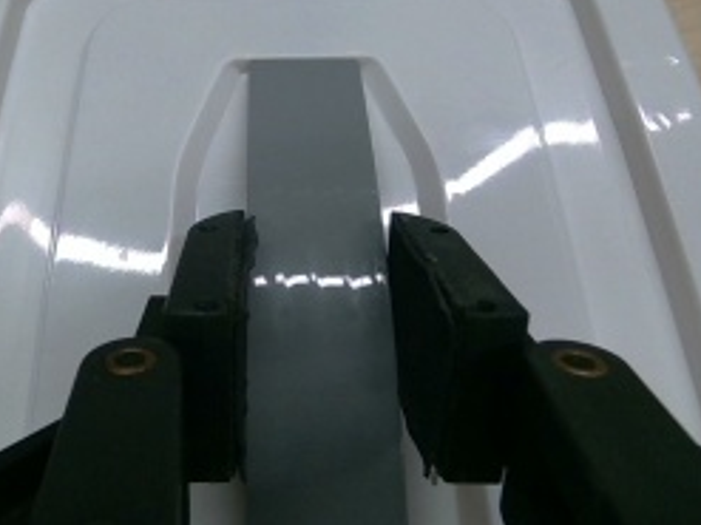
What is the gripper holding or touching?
A flat grey strip

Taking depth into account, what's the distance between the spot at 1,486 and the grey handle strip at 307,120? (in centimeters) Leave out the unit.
8

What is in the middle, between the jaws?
It is a flat, smooth grey strip.

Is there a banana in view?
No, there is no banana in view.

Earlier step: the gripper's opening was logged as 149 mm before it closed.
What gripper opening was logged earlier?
The logged gripper opening was 149 mm.

